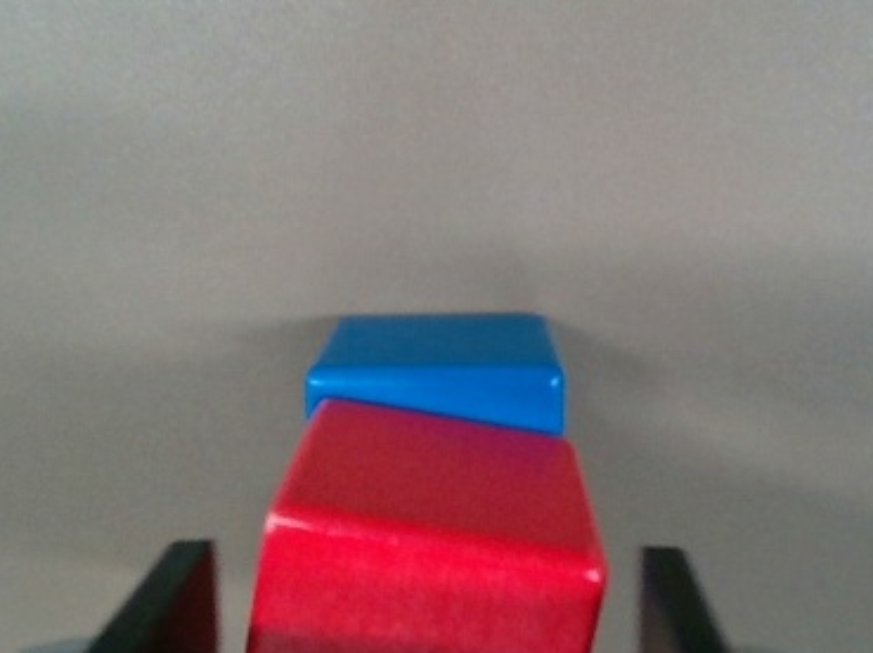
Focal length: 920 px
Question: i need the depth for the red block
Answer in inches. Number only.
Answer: 5.0

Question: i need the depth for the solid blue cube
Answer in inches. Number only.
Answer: 6.9

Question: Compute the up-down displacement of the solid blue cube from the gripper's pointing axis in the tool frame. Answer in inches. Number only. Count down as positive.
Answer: -1.4

